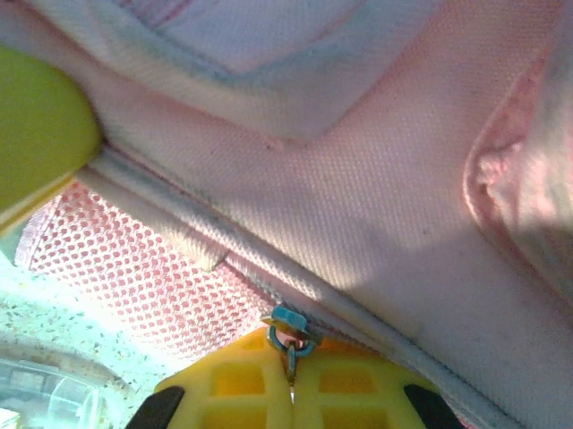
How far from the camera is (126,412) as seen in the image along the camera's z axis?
17.6cm

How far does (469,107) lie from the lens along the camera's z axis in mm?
72

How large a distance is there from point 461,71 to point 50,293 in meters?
0.203

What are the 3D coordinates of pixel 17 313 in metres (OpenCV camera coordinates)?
(-0.140, 0.049, 0.179)

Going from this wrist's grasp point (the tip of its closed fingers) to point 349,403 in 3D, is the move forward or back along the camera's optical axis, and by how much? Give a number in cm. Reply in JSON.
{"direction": "back", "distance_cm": 3.4}

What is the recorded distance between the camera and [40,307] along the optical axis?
17.9 centimetres

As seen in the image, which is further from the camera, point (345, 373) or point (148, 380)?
point (148, 380)

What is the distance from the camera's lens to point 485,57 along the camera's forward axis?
70 mm

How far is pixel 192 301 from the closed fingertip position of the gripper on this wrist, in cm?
3.1

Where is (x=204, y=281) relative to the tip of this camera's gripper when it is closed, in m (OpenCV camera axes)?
(-0.025, -0.017, 0.005)

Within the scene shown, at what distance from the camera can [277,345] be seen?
78 millimetres

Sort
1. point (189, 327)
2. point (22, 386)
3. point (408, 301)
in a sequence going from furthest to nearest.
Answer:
point (22, 386) → point (189, 327) → point (408, 301)

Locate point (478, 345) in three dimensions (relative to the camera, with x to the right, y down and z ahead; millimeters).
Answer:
(42, 28, 76)

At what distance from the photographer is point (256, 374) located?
71 millimetres

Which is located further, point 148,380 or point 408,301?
point 148,380

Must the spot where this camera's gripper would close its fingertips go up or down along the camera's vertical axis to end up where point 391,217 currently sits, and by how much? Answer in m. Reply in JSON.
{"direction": "up", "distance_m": 0.035}

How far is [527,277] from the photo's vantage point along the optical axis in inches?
3.05

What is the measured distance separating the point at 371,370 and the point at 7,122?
0.242ft

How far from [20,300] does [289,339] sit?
0.561 feet

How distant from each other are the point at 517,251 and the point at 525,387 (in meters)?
0.030

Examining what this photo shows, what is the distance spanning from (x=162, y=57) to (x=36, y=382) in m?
0.184

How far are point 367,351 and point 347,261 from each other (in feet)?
0.072

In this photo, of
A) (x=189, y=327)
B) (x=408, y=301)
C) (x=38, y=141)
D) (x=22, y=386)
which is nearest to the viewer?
(x=38, y=141)

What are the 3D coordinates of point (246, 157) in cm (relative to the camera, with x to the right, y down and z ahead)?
(-0.8, -1.2, 7.1)

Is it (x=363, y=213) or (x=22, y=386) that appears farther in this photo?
(x=22, y=386)

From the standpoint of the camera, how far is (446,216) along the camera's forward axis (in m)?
0.075

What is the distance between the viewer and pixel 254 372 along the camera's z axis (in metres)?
0.072
